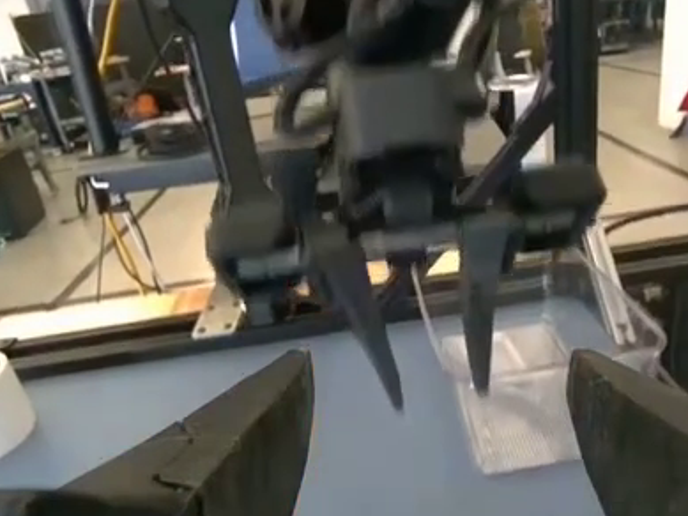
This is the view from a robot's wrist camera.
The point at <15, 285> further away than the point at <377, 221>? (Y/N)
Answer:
Y
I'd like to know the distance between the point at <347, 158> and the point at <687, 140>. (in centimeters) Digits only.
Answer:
418.8
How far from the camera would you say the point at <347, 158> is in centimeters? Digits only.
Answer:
24.1
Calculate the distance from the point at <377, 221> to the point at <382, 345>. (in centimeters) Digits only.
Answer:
5.7
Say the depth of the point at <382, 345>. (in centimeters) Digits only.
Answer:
25.9
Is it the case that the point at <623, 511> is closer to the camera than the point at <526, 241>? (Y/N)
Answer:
Y
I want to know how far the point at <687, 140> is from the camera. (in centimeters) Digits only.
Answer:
366.3
